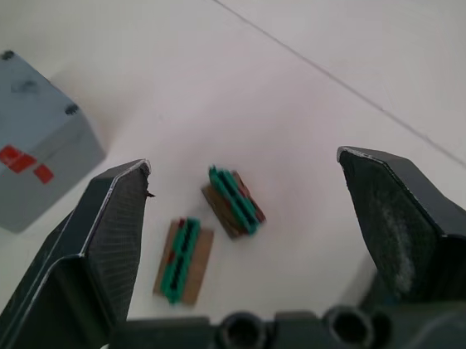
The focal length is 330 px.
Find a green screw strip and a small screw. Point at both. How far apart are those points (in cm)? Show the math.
Green screw strip: at (174, 280), depth ≈ 17.3 cm
Small screw: at (8, 54), depth ≈ 18.6 cm
Gap across the image ≈ 15.9 cm
Depth gap = 18.6 − 17.3 = 1.3 cm
Total distance = √(gap across the image² + depth gap²) = √(15.9² + 1.3²) = 16.0 cm
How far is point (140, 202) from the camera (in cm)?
9.5
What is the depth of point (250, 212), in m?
0.191
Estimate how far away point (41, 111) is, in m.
0.168
